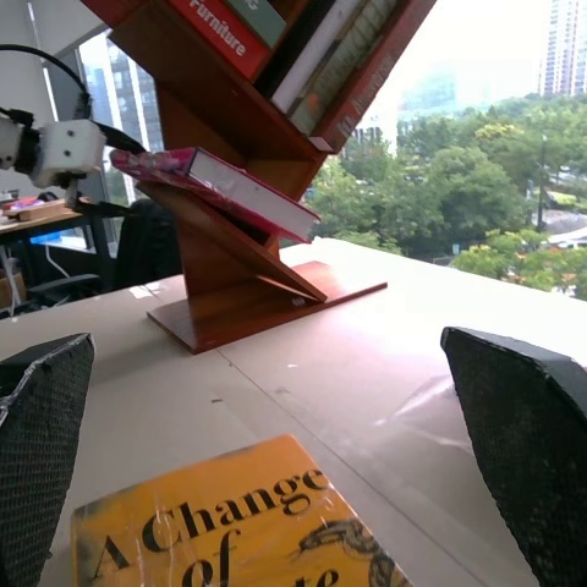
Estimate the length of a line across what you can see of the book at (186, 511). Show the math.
Real size ≈ 16.1 cm
Endpoints: (75, 511), (352, 511)
Size in pixels = 352 − 75 = 277 px
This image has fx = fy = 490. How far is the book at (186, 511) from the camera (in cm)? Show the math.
Distance = focal length × real size ÷ size in pixels = 490 × 16.1 ÷ 277 = 28.5 cm
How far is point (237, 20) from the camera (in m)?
0.430
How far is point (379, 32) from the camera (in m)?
0.499
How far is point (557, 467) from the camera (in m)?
0.067
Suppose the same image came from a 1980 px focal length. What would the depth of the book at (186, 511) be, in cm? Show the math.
Distance = focal length × real size ÷ size in pixels = 1980 × 16.1 ÷ 277 = 115.1 cm
